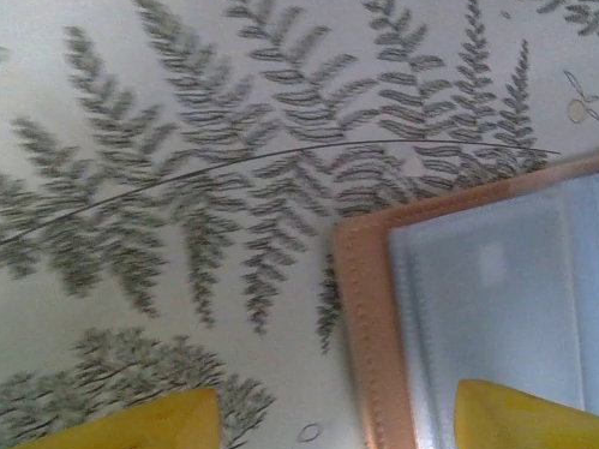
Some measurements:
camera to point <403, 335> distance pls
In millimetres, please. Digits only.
125
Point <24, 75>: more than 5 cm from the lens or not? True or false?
true
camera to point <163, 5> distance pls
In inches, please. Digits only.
4.1
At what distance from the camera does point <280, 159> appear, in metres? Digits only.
0.114
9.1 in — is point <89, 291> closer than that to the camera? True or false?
true
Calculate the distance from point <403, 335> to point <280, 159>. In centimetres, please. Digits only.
5.8
